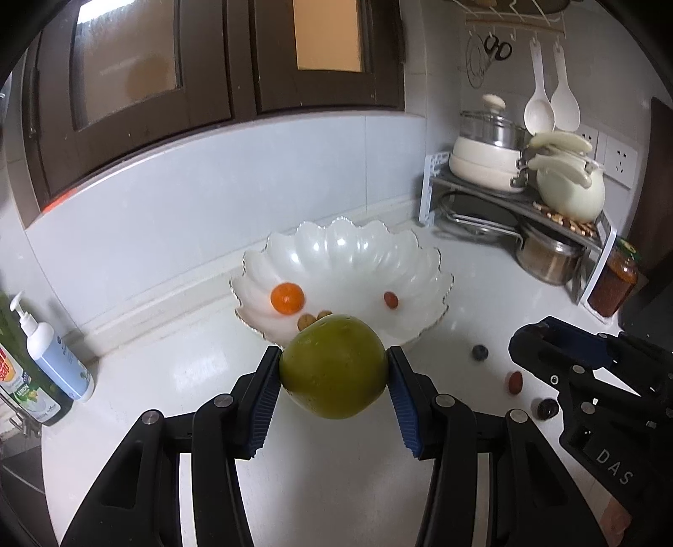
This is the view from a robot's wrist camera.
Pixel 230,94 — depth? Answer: I'd say 30.9 centimetres.
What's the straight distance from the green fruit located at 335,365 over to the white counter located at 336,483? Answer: approx 18.0 centimetres
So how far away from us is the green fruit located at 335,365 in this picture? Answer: Approximately 9.4 centimetres.
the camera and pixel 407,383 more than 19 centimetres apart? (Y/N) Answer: N
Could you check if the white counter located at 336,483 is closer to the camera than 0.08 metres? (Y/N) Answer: N
